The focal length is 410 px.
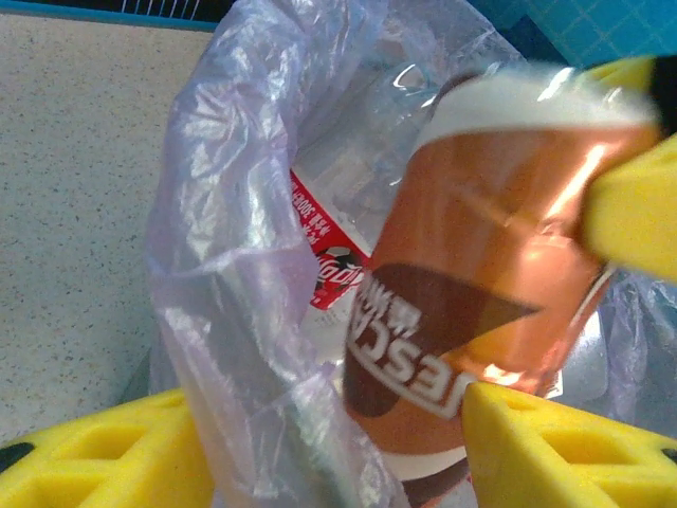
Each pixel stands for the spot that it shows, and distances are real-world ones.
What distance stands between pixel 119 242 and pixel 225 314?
1.148ft

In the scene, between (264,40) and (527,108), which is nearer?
(527,108)

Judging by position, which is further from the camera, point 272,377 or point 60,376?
point 60,376

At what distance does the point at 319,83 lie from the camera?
5.79 inches

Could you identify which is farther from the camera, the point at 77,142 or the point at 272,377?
the point at 77,142

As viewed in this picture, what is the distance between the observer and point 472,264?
3.38 inches

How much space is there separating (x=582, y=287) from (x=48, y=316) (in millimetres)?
348

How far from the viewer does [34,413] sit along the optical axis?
0.889ft

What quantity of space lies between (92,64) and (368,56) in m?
0.42

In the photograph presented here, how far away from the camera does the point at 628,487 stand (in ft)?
0.18

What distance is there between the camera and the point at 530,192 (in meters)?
0.08

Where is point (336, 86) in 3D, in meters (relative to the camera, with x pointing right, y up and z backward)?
(-0.001, 0.066, -0.163)

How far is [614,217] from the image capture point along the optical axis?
0.08 meters

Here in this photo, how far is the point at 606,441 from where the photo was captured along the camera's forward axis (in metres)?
0.07

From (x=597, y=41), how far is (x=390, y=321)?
58.4 centimetres

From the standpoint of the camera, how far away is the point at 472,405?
86mm

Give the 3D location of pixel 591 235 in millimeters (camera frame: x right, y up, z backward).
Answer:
(51, 4, -82)

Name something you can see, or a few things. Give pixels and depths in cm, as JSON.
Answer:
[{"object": "lilac bag", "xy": [222, 233], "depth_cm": 7.1}, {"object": "red-labelled bottle", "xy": [330, 270], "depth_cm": 17.1}, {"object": "brown-labelled bottle", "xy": [476, 296], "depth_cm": 8.6}]
